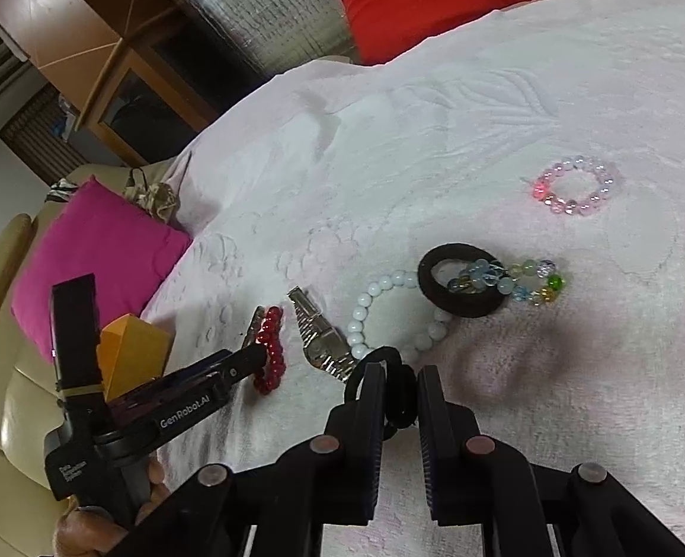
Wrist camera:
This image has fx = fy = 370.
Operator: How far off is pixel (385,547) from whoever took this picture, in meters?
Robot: 0.140 meters, roughly.
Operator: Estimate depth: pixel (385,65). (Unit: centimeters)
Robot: 51.3 centimeters or so.
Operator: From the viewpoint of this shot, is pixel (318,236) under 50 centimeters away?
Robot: Yes.
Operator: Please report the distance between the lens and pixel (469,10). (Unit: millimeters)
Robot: About 500 millimeters from the camera.
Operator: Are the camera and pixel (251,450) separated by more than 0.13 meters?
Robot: Yes.
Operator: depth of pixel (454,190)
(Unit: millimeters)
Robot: Its depth is about 236 millimeters.
